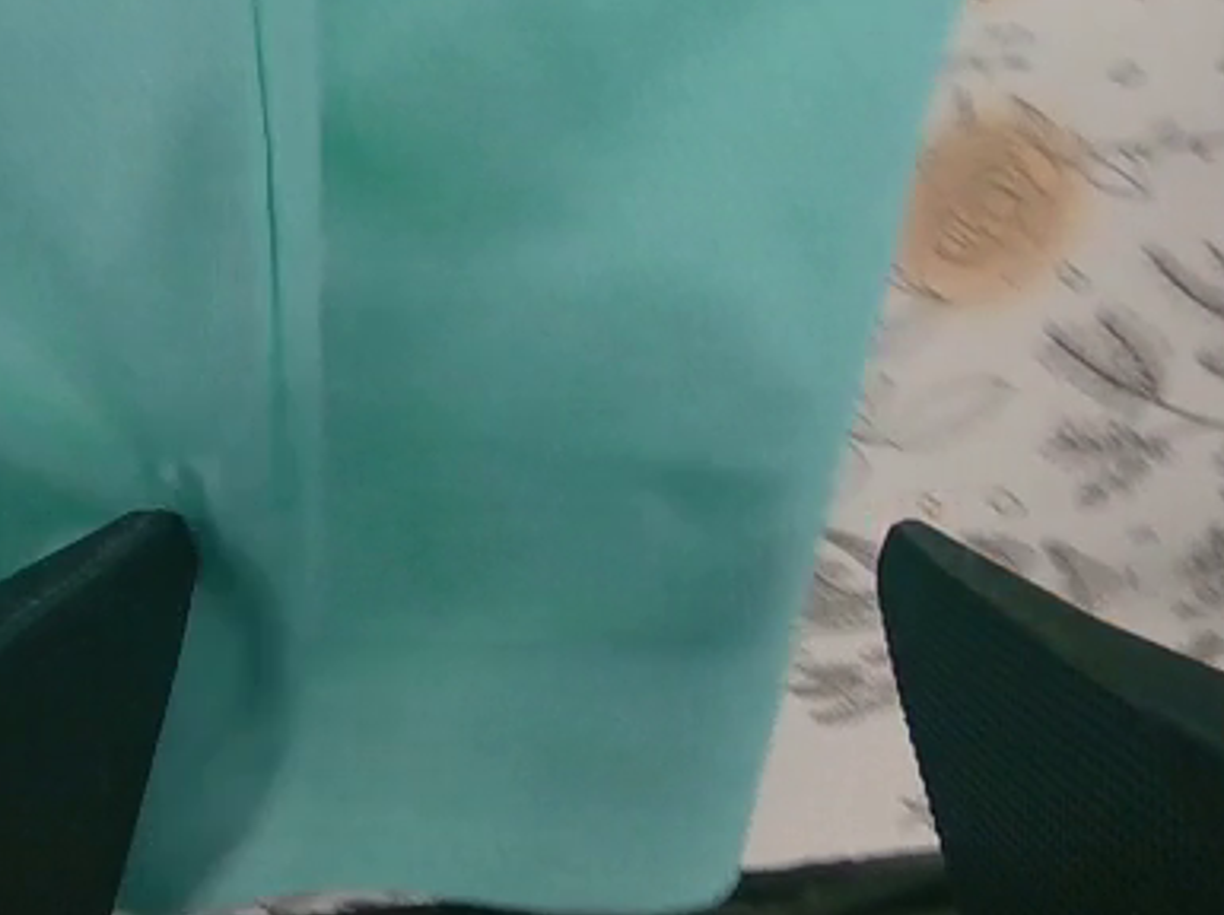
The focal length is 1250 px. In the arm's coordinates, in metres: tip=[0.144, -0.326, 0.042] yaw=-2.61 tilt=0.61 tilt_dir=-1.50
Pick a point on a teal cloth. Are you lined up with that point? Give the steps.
Teal cloth: pixel (300, 87)
Going straight down, the gripper lands at: (487, 495)
Offset right in the image ≈ -0.021 m
Offset up in the image ≈ 0.053 m
Image right, in the arm's axes = (cos(yaw), sin(yaw)) = (cos(-2.61), sin(-2.61)) = (-0.862, -0.507)
Image up, in the arm's axes = (-sin(yaw), cos(yaw)) = (0.507, -0.862)
Move = offset right · image right + offset up · image up = -0.021 · (-0.862, -0.507) + 0.053 · (0.507, -0.862) = (0.045, -0.035) m
Target = tip + move = (0.144, -0.326) + (0.045, -0.035) = (0.189, -0.361) m
Length of the move = √(0.045² + (-0.035)²) = 0.057 m
Lined up (within 0.02 m)? 0.057 ≥ 0.02, so no
